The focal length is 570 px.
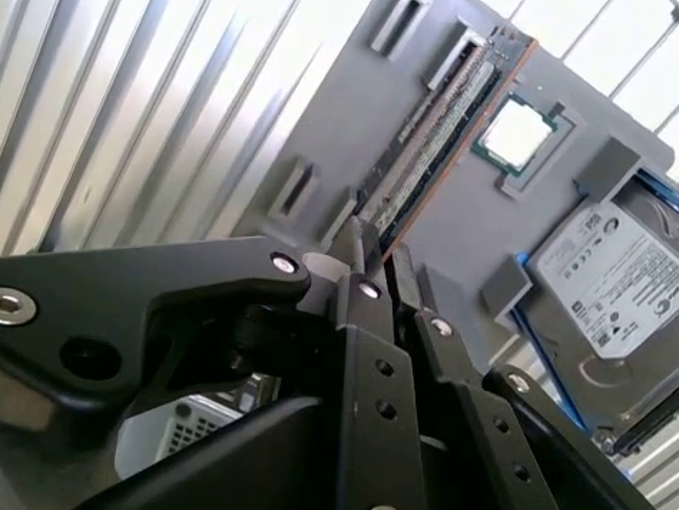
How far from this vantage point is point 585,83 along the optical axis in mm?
320

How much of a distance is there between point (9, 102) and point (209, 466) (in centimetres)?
33.3

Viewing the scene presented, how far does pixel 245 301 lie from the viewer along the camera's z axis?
98mm

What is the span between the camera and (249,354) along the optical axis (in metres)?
0.103

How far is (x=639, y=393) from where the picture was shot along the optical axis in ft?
0.814

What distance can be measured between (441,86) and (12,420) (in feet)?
0.905

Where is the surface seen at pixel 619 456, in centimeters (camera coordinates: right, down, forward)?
(13.1, 9.4, 25.8)

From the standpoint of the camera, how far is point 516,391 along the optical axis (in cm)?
11.1

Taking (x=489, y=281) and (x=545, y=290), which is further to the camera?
(x=489, y=281)

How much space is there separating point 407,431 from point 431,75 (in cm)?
25.2

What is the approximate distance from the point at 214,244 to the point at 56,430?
0.156 ft

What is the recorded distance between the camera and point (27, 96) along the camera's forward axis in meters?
0.326

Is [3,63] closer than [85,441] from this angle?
No

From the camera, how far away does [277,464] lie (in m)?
0.072

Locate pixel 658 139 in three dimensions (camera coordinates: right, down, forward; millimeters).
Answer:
(190, -69, 336)

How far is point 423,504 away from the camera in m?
0.067

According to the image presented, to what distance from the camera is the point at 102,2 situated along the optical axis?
11.94 inches

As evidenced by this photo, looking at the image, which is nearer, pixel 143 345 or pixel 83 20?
pixel 143 345

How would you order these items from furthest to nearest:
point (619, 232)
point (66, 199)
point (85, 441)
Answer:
point (66, 199), point (619, 232), point (85, 441)

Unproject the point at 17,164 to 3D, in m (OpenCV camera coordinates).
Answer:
(-0.194, -0.055, 0.344)

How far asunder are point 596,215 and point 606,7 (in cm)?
11.3

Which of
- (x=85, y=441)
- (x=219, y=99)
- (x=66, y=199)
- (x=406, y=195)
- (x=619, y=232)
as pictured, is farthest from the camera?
(x=66, y=199)

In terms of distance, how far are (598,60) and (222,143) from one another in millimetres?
220
